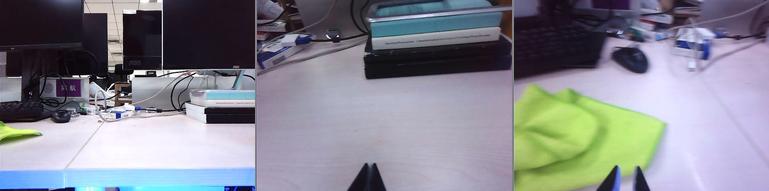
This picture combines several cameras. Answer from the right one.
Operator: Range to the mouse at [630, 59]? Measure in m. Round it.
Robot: 0.40
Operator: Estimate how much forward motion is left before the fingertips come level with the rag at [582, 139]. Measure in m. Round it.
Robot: 0.11
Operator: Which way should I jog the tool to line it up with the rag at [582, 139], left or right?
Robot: left
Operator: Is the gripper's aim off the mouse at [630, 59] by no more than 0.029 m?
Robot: No
